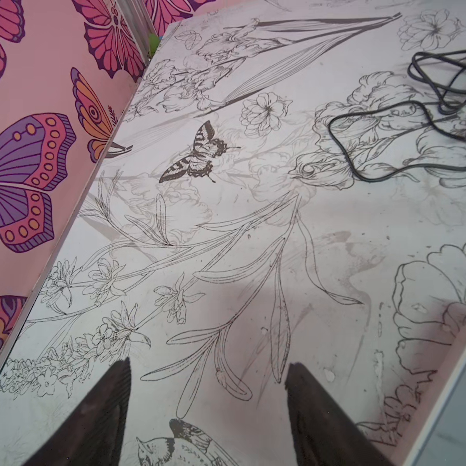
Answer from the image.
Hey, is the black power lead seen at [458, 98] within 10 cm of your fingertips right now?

no

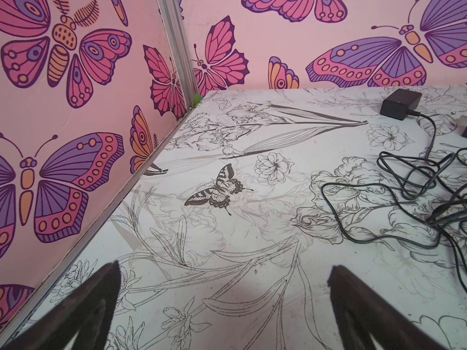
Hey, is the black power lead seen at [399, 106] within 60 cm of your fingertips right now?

yes

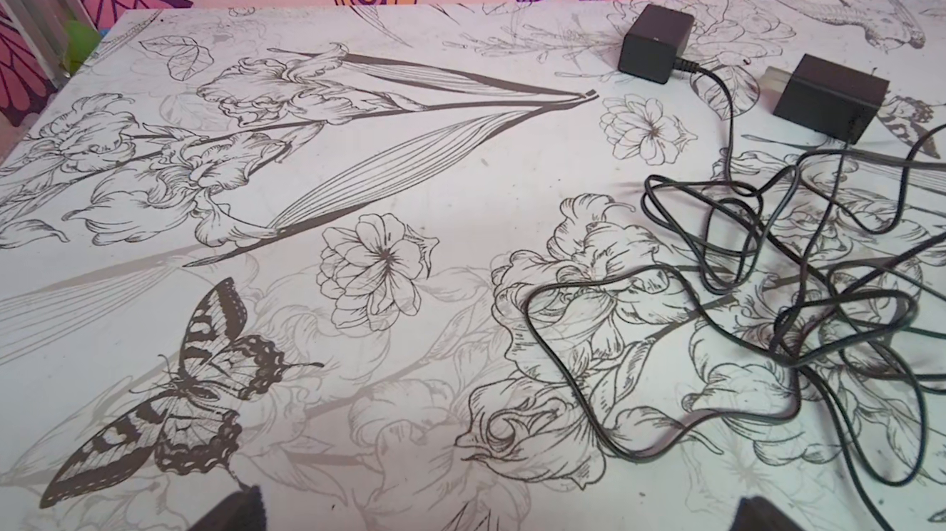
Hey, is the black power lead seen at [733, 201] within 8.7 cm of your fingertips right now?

no

